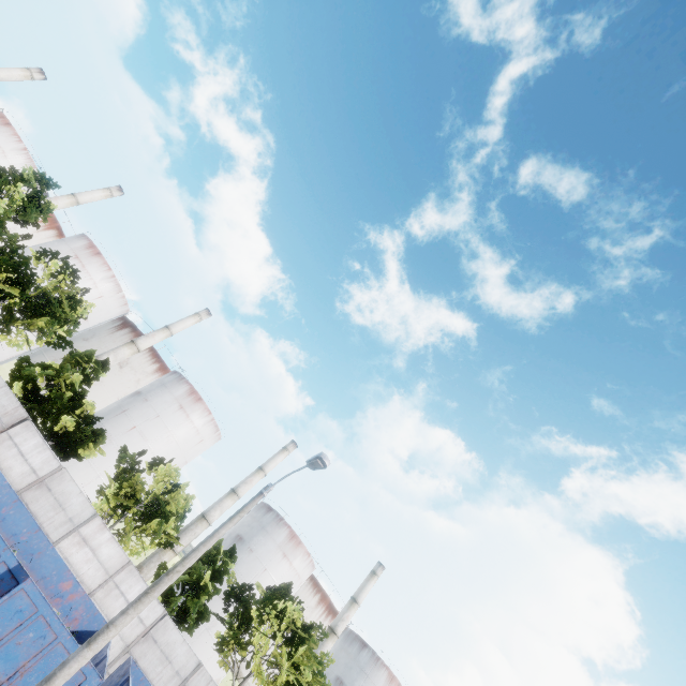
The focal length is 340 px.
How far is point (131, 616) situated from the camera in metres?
9.19

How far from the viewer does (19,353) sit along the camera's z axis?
4575cm

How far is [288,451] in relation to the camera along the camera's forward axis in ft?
178

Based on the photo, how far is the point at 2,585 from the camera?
10.2 metres

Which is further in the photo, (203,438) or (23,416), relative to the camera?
(203,438)

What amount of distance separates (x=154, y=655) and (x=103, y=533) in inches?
245

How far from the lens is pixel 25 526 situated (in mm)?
13797

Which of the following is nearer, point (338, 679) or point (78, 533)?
point (78, 533)

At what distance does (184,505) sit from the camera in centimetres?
2147

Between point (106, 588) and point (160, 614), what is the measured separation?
2.88m

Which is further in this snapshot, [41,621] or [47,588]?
[47,588]

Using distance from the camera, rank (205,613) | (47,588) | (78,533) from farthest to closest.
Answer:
1. (205,613)
2. (78,533)
3. (47,588)

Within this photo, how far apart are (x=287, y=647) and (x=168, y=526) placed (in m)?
10.2

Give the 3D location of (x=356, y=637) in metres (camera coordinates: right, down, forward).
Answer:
(2.08, 45.65, 53.22)

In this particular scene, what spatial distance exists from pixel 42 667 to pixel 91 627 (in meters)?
4.38

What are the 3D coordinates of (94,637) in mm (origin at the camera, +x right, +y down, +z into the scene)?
(-6353, 7533, 8781)

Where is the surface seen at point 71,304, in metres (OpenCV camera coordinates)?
(-18.32, -2.57, 23.12)

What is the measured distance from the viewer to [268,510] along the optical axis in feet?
169

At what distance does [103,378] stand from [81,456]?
6642 cm

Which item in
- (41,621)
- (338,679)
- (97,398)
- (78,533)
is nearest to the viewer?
(41,621)

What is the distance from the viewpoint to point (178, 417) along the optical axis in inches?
1838

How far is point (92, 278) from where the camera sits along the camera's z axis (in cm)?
4766

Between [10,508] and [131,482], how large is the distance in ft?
17.6
